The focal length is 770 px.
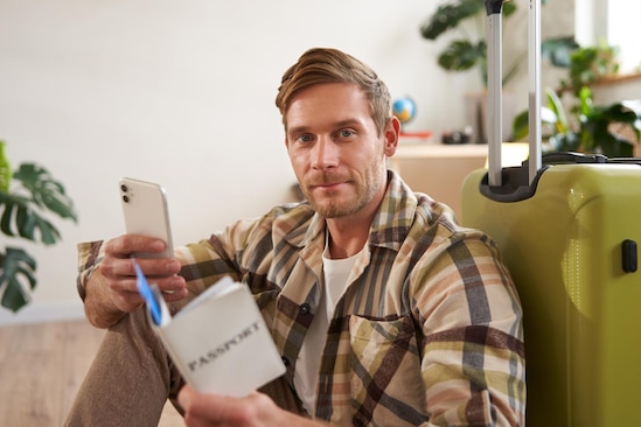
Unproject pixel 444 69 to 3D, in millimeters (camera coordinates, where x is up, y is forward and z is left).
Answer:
(775, 4123, -665)

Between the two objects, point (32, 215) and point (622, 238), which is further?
point (32, 215)

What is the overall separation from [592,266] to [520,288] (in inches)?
7.9

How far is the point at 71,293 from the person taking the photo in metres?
3.81

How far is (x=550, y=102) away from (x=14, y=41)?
98.3 inches

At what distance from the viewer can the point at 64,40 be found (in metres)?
3.74

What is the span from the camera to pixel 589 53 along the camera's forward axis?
3537 mm

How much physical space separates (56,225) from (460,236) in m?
3.01

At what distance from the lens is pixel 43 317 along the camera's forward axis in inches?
149

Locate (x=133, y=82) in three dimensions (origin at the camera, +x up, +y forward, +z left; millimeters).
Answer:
(656, 3843, 933)

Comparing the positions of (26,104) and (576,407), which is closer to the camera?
(576,407)

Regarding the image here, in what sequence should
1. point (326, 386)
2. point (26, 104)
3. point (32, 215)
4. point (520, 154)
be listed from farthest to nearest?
point (26, 104) → point (32, 215) → point (520, 154) → point (326, 386)

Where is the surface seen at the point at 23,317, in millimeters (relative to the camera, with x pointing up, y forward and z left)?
(-507, 3744, 1440)

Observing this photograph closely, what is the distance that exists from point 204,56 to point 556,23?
182 centimetres

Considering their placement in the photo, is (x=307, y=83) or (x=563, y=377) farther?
(x=307, y=83)

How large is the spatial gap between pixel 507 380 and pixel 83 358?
91.9 inches

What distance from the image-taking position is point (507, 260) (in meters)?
1.31

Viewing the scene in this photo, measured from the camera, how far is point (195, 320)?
813 millimetres

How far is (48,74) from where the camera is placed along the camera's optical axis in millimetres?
3734

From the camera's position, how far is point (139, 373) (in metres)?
1.33

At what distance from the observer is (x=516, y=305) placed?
1.11 meters

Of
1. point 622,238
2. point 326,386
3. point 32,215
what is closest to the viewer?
point 622,238

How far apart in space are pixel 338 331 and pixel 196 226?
2.77 meters
